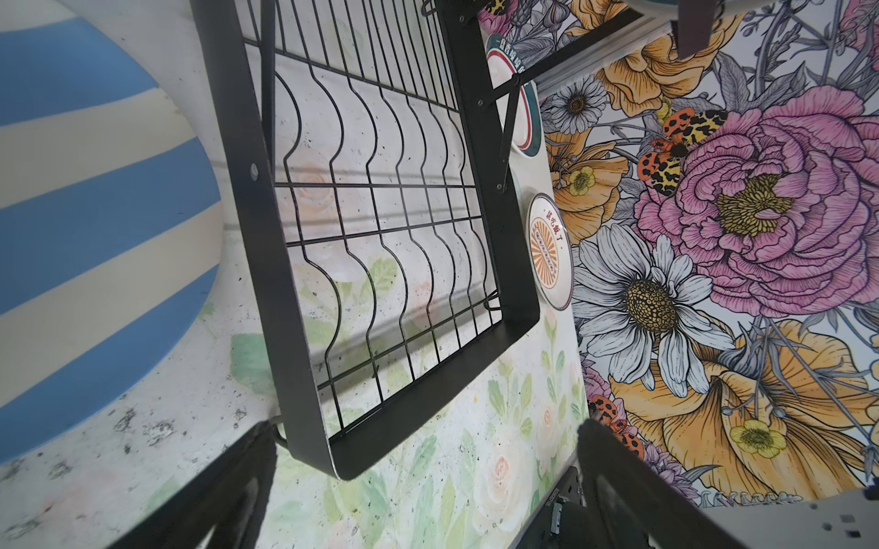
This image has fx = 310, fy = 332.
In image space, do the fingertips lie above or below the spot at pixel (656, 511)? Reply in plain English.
In the photo, the fingertips are above the spot at pixel (656, 511).

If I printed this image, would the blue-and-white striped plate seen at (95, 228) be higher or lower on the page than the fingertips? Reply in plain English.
The blue-and-white striped plate seen at (95, 228) is higher in the image.

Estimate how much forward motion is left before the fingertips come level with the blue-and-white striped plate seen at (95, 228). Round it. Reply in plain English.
8 centimeters.

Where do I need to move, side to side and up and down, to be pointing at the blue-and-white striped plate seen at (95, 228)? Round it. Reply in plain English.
16 centimeters left and 3 centimeters up.

